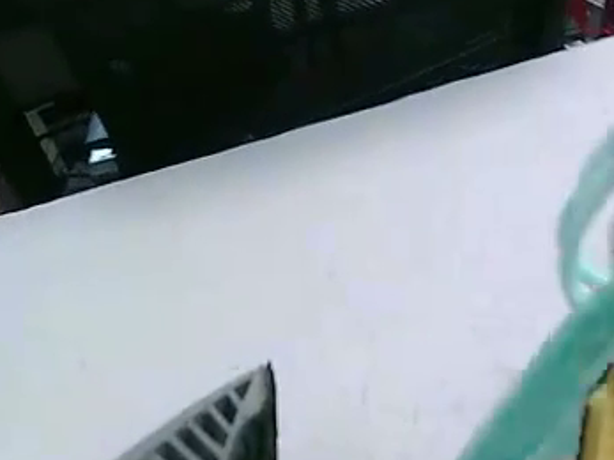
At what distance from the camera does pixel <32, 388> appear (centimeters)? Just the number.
40.8
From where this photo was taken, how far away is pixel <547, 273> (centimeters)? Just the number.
39.4
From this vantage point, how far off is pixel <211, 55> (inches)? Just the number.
24.9
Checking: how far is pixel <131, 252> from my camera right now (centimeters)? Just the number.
48.3
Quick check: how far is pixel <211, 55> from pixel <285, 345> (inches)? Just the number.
12.5
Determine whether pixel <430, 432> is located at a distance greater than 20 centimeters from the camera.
yep
